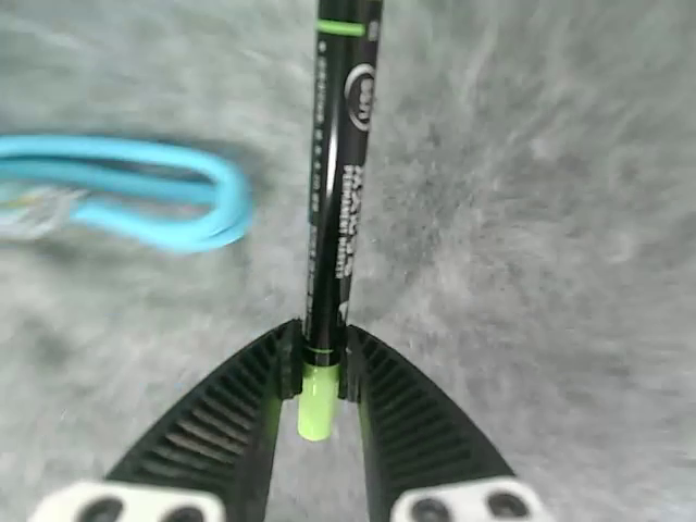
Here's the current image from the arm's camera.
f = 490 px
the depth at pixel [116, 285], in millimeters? The depth is 161 millimeters.
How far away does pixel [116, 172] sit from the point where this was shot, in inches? The depth is 5.7 inches.
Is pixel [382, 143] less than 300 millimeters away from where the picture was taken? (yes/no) Yes
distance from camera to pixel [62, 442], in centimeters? Depth: 19.2 centimeters.
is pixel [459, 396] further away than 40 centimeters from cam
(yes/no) No
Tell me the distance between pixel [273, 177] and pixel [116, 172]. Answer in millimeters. 46 millimeters or so.
